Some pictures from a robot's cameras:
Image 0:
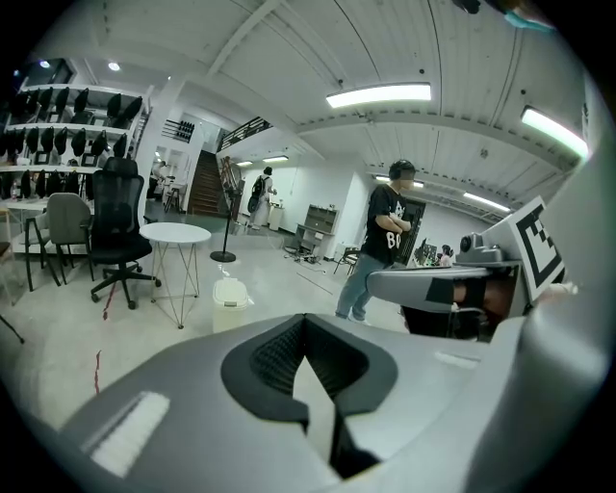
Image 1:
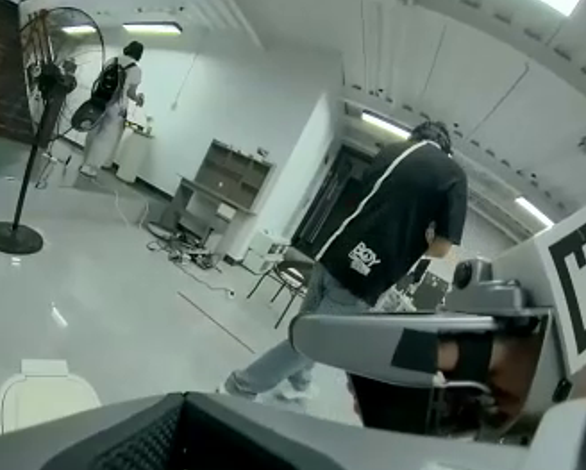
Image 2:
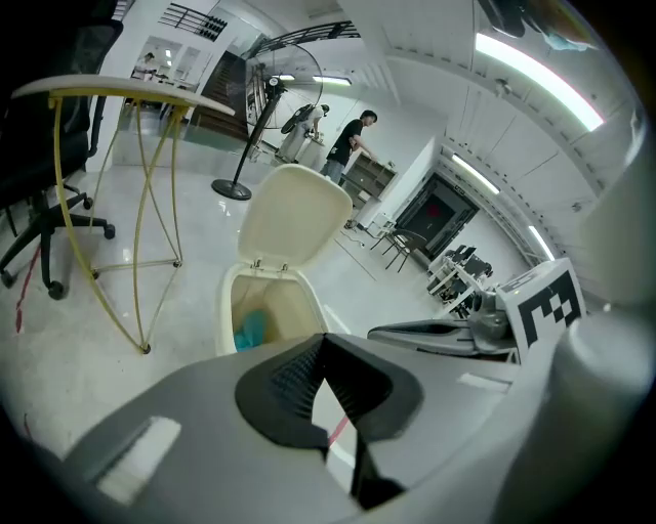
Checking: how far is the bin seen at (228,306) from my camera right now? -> 0.23 m
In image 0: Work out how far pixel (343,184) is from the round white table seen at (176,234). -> 3.53 m
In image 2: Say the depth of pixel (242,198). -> 1.32 m
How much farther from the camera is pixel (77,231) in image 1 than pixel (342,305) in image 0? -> 0.33 m
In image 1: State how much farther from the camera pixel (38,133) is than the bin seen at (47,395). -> 0.69 m
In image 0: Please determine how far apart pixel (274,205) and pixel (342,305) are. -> 3.92 m
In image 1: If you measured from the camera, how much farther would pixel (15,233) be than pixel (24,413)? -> 0.84 m
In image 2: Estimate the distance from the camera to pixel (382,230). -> 3.14 m
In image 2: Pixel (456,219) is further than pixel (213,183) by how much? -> 2.86 m
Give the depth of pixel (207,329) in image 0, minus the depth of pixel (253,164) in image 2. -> -0.78 m
